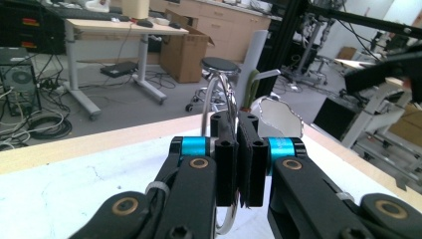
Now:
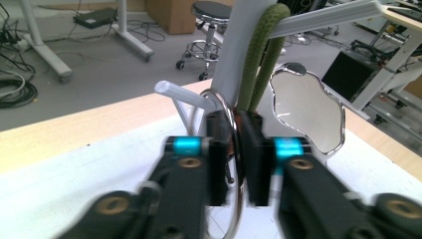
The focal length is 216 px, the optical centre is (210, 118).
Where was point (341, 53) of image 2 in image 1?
[327, 99]
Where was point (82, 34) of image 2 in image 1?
[107, 82]
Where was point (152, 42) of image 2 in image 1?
[165, 89]
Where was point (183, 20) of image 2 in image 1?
[191, 71]
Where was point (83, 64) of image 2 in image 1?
[108, 105]
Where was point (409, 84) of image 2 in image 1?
[392, 126]
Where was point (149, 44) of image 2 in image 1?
[163, 90]
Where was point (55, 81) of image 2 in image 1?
[86, 118]
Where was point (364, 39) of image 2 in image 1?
hidden
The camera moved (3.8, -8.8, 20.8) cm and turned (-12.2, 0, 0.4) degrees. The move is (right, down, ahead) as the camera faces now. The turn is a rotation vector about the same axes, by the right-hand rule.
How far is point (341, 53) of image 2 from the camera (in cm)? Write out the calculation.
In image 1: (327, 99)
Lens distortion: small
Without the rotation = (327, 99) rotated by (12.2, 0, -0.4) degrees = (332, 50)
Shift in x = 332 - 341 = -9 px, too small to triangulate
Estimated depth ≈ 178.2 cm
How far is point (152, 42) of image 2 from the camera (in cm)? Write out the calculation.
In image 1: (165, 89)
Lens distortion: small
Without the rotation = (165, 89) rotated by (12.2, 0, -0.4) degrees = (162, 40)
Shift in x = 162 - 152 = 10 px
Pixels from centre = 162 - 210 = -48 px
Depth = (focal length · move right - pixels from centre · move ahead) / shift = (216 · 3.8 - (-48) · 20.8) / 10 = (820.8 - (-998.4)) / 10 = 1819.2 / 10 = 181.9 cm
